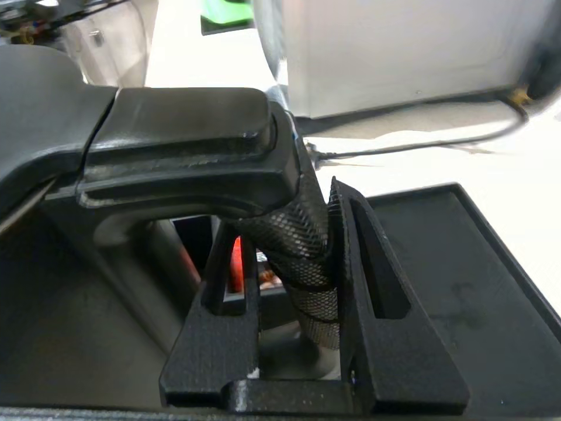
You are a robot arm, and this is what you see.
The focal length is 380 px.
what is distance of the surface at 156,317 to the camera
No need to be exact.
Answer: 13 cm.
distance from camera to the surface at 194,171? No need to be exact.
Answer: 9 cm.
Where along the depth axis is the surface at 185,94, counting from the camera? No need to be exact.
Answer: 11 cm.
Depth estimate for the surface at 110,45, please. No need to be exact.
Answer: 139 cm.
Check whether the distance from the camera to the surface at 218,185 is below 4.9 cm.
Answer: No.
Which is farther away in this picture, the surface at 90,45 or the surface at 84,242?
Answer: The surface at 90,45.
